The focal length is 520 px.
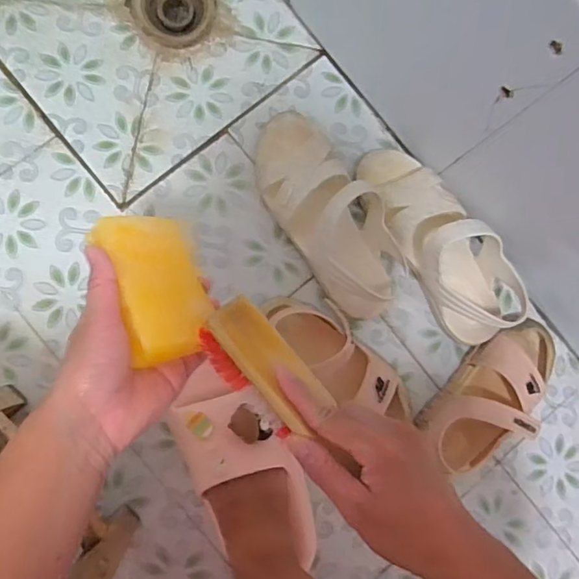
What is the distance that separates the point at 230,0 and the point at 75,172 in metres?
0.277

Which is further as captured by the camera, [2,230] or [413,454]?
[2,230]

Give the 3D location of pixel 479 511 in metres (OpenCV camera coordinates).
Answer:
(0.221, 0.258, 0.604)

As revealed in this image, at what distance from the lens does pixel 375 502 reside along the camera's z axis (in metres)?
0.306

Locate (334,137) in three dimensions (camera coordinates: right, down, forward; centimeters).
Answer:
(5.4, -18.1, 61.5)

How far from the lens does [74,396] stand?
0.980ft

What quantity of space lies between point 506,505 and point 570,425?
123mm

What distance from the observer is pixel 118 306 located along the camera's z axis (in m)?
0.333

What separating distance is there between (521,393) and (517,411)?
0.020m

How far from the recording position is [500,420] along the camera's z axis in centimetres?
55.1

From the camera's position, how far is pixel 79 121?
0.578 m

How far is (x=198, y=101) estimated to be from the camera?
0.604 metres

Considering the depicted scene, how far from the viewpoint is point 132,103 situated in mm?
594

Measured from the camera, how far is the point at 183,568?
55.4cm

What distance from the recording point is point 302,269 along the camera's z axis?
23.28 inches

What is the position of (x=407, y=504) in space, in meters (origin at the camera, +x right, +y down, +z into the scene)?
(0.069, 0.125, 0.301)

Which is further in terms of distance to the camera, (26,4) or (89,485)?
(26,4)

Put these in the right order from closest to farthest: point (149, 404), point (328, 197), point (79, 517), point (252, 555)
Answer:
1. point (79, 517)
2. point (149, 404)
3. point (252, 555)
4. point (328, 197)

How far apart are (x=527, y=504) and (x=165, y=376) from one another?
0.488 m

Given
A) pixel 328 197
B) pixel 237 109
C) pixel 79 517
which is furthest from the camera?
pixel 237 109

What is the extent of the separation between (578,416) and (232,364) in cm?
49.0

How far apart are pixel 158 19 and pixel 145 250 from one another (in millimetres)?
408

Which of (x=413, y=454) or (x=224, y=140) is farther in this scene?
(x=224, y=140)
